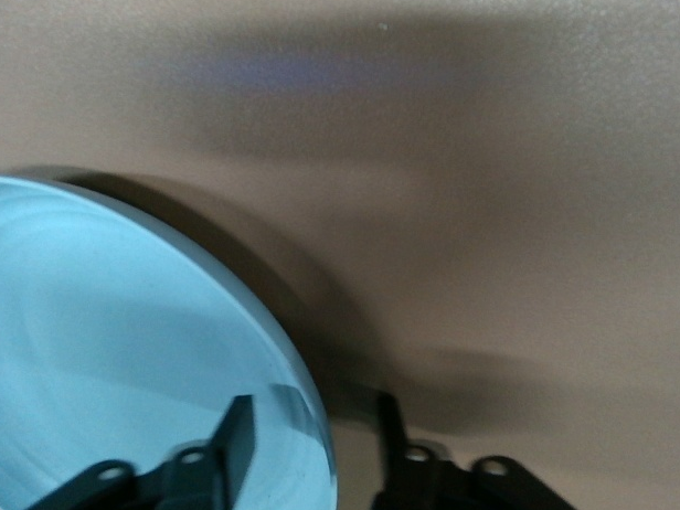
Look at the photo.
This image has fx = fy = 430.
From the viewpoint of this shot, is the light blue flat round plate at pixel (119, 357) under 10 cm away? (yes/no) No
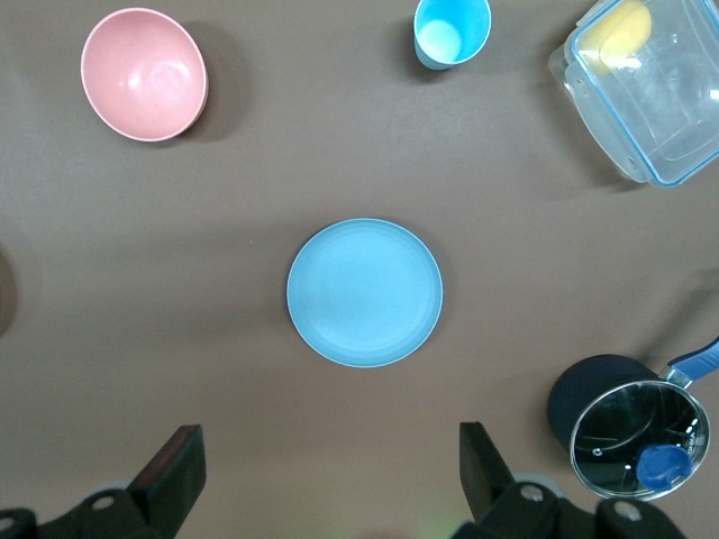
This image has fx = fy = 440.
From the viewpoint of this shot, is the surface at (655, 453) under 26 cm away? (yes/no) No
